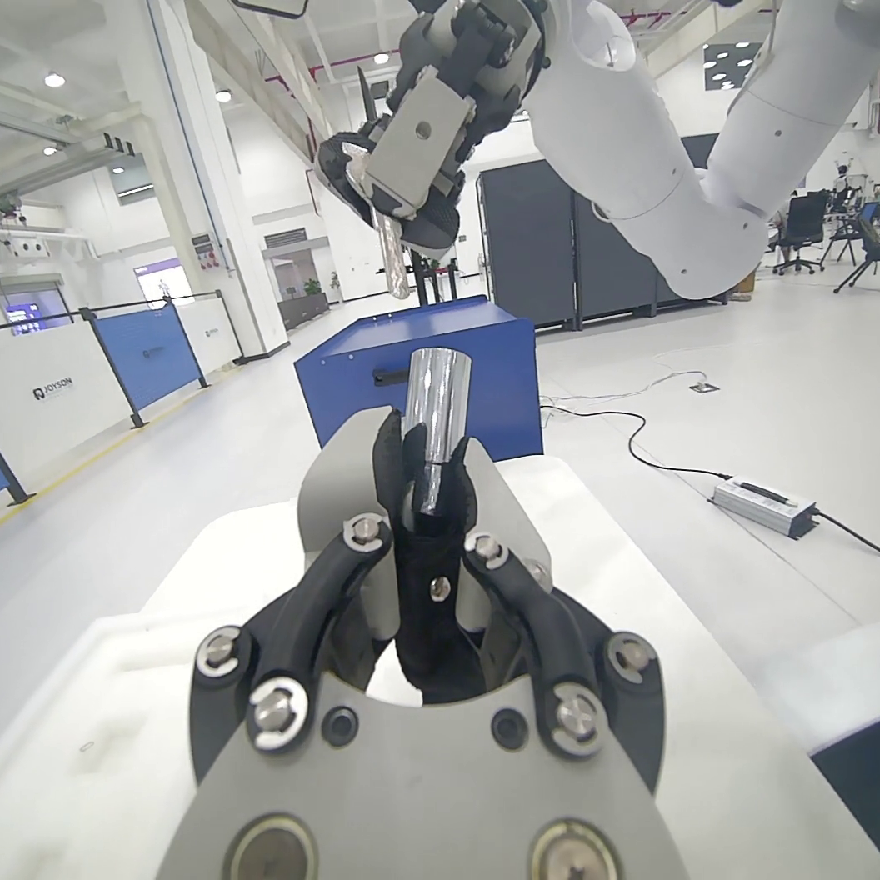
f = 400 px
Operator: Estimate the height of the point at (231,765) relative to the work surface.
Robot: It's 23.8 cm up.
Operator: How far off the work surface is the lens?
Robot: It's 29.7 cm up.
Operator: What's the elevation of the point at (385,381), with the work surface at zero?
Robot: It's 14.5 cm up.
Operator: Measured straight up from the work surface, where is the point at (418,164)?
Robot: Its height is 33.2 cm.
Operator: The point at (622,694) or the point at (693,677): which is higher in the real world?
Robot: It's the point at (622,694).
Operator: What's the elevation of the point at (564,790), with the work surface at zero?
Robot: It's 23.2 cm up.
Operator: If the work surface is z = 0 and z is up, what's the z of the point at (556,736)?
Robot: Its height is 23.5 cm.
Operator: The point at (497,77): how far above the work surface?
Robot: It's 36.3 cm up.
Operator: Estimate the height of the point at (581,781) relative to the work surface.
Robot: Its height is 23.2 cm.
